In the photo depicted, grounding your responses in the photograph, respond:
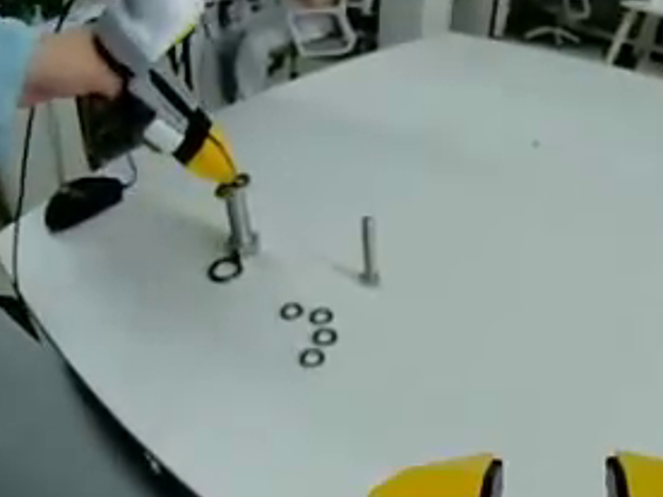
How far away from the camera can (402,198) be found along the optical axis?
1.770 feet

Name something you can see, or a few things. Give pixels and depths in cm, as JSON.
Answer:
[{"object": "big stud", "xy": [239, 217], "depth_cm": 46.1}]

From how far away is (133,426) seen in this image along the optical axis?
12.91 inches

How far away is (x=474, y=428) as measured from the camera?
0.298 metres

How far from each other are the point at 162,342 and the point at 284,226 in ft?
0.588

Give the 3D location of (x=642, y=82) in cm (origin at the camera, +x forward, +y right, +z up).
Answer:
(89.1, 63.8, 36.5)

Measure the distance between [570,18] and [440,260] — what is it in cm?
473.6

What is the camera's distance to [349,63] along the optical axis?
3.314 feet

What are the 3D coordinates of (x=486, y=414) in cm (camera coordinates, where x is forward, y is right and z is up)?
(30.6, 9.4, -10.8)

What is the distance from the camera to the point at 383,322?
1.272ft

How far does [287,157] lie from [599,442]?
1.630ft

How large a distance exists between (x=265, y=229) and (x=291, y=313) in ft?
0.430

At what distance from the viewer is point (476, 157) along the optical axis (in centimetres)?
61.0

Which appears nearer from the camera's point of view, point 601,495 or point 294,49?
point 601,495

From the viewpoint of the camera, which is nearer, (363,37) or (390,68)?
(390,68)

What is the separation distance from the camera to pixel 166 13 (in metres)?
0.347

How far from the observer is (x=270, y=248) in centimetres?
48.6

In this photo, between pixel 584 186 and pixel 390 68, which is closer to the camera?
pixel 584 186
